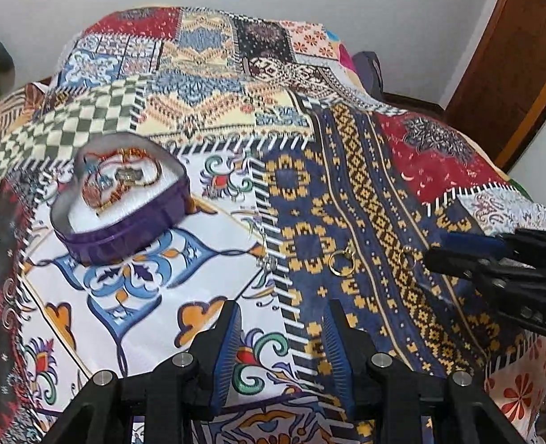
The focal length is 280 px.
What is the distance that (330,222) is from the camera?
0.214 m

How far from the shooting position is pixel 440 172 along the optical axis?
0.795 feet

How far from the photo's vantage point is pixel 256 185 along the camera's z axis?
0.743ft

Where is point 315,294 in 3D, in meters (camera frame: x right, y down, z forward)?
(0.027, 0.047, 0.171)

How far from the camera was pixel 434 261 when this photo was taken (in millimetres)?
166

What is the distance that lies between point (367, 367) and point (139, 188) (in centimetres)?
17.1

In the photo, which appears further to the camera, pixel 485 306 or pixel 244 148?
pixel 244 148

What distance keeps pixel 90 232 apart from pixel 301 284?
0.449 ft

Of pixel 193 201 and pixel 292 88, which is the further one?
pixel 292 88

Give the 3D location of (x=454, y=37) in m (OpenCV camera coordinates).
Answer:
(1.274, -1.368, 1.308)

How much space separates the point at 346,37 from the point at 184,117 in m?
1.565

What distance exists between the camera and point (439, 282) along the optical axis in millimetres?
188

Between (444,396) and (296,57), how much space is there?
27.49 inches

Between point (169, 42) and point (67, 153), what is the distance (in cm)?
46.6

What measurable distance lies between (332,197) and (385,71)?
1.804 meters

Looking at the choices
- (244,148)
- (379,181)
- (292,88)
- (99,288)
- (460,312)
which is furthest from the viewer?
(292,88)

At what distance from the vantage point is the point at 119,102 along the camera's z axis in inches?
9.07

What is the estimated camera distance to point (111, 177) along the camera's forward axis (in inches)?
6.77

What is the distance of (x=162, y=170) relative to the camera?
7.33 inches

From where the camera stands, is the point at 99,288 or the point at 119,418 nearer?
the point at 119,418

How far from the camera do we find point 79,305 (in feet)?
0.420

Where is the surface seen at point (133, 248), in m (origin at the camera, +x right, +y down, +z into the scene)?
(-0.093, 0.017, 0.165)

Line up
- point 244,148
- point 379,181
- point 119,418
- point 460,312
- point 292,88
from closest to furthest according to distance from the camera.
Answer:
point 119,418 < point 460,312 < point 244,148 < point 379,181 < point 292,88
